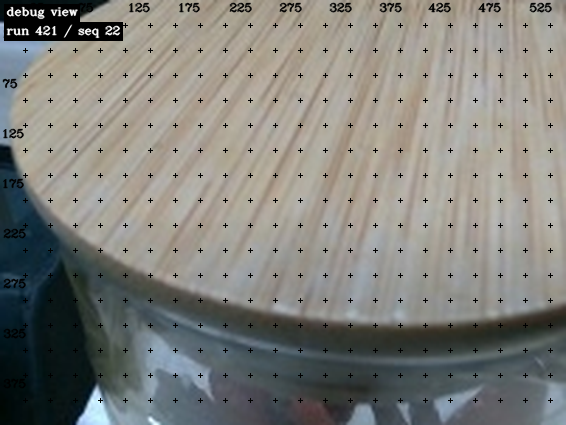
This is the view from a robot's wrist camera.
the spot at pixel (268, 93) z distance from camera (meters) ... 0.063
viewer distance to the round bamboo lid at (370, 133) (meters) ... 0.058
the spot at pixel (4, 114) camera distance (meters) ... 0.354
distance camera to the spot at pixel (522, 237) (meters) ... 0.049
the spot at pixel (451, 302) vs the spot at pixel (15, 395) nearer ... spot at pixel (451, 302)
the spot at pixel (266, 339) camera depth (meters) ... 0.045
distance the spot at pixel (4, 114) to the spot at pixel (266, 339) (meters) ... 0.356
